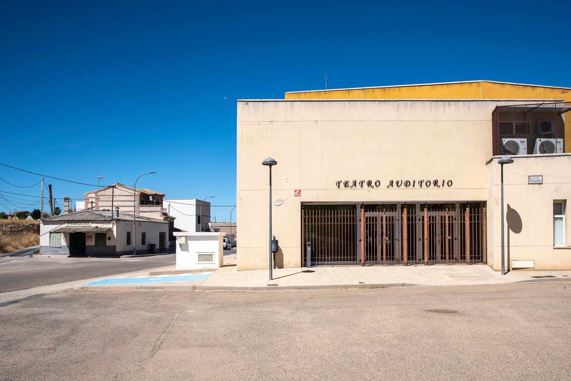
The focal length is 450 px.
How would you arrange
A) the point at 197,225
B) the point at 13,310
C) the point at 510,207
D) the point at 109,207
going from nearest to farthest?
the point at 13,310 → the point at 510,207 → the point at 109,207 → the point at 197,225

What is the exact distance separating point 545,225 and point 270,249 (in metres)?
9.89

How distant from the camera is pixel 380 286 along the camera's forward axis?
1339 cm

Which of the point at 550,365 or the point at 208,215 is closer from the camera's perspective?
the point at 550,365

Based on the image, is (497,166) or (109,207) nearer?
(497,166)

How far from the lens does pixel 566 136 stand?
764 inches

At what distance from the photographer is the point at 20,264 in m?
29.6

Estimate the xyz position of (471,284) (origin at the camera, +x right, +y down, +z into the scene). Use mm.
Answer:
(5684, 2853, 13578)

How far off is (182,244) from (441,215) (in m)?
11.0

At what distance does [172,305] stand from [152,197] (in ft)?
186

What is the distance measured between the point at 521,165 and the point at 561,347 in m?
11.1

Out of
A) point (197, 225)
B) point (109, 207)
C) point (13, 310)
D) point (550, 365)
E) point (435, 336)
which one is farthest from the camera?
point (197, 225)

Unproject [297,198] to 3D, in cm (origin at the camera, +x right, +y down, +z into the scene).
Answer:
(49, 31, 1781)

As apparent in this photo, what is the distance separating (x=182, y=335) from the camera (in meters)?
7.88

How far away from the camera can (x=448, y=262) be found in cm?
1769

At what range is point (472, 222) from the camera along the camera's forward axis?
1766 centimetres

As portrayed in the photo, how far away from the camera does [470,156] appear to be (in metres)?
17.8

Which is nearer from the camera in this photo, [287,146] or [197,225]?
[287,146]

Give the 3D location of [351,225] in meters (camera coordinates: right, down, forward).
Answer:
(2.67, 1.43, 17.91)

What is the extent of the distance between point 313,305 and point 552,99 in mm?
16923

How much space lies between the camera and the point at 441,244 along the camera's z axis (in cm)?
1781

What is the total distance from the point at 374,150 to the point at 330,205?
284cm

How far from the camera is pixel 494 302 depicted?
10.2 m
